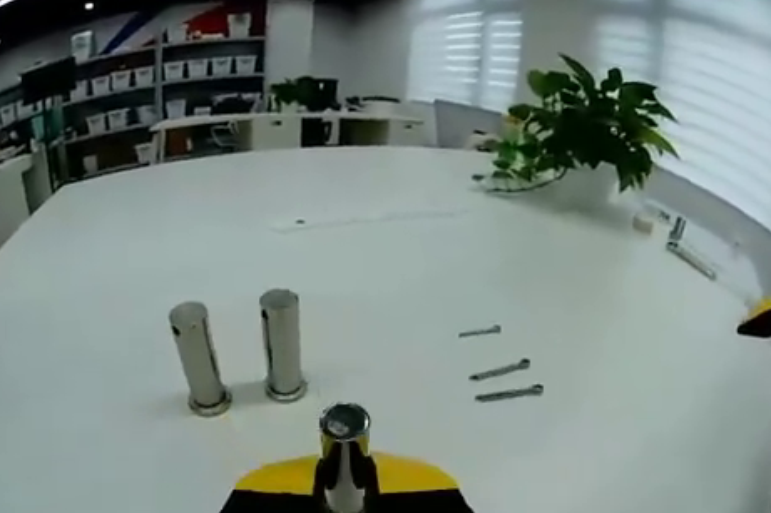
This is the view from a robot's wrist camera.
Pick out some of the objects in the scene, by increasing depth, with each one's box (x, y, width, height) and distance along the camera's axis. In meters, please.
1. green potted plant: [485, 55, 192, 146], 0.525 m
2. white storage bin: [110, 70, 20, 22], 3.465 m
3. white storage bin: [134, 65, 20, 22], 3.574 m
4. white storage bin: [227, 13, 26, 25], 3.683 m
5. white storage bin: [107, 109, 22, 21], 3.716 m
6. white storage bin: [186, 58, 23, 21], 3.803 m
7. white storage bin: [211, 57, 21, 20], 3.906 m
8. white storage bin: [234, 55, 24, 20], 4.012 m

